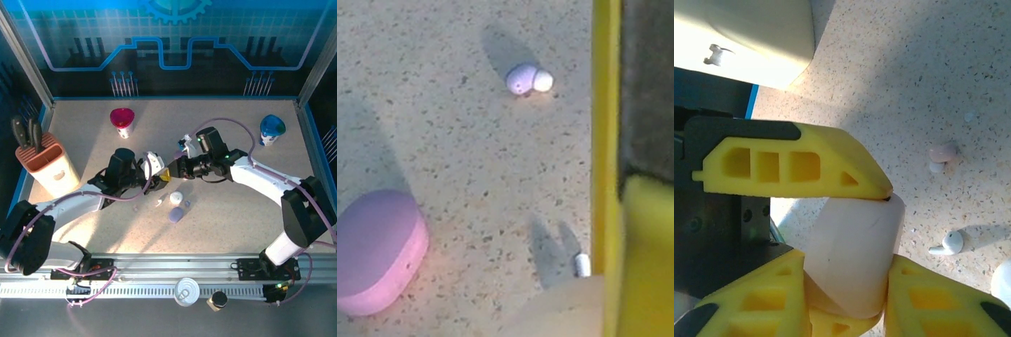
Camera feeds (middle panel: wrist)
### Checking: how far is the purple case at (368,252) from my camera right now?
approx. 26.0 centimeters

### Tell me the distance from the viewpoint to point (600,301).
approx. 7.6 centimeters

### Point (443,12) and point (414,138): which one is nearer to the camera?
point (414,138)

